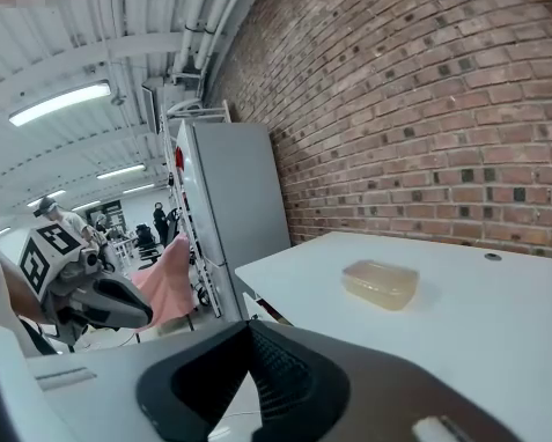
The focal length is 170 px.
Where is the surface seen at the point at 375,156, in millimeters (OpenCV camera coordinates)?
(427, -276, 697)

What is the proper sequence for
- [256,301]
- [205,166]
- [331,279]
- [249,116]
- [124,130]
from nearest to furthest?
[331,279] → [256,301] → [205,166] → [249,116] → [124,130]

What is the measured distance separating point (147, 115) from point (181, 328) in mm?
2783

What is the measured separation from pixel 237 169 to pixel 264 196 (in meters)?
0.238

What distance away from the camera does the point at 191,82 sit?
166.2 centimetres

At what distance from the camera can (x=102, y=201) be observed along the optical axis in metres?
2.906

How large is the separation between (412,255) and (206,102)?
2.791 metres

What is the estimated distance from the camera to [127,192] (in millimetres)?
3158

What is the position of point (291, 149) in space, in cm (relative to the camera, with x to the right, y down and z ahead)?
(10.3, -46.2, 111.2)

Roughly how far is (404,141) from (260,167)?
789 mm

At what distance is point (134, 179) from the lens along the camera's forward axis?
3.247m

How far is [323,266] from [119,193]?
4581mm

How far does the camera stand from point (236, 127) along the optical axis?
1.008m

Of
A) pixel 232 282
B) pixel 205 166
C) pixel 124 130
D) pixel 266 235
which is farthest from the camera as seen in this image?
pixel 124 130

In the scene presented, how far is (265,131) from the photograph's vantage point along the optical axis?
113.3 centimetres

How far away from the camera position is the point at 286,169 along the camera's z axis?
47.25 inches

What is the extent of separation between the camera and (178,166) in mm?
1038

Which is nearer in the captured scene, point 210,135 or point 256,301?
point 256,301

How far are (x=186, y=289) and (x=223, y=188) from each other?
2.702ft

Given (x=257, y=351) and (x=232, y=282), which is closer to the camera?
(x=257, y=351)

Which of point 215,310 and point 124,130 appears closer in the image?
point 215,310

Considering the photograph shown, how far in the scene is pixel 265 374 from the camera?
0.258 ft

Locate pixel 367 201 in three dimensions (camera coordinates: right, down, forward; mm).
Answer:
(424, -92, 781)
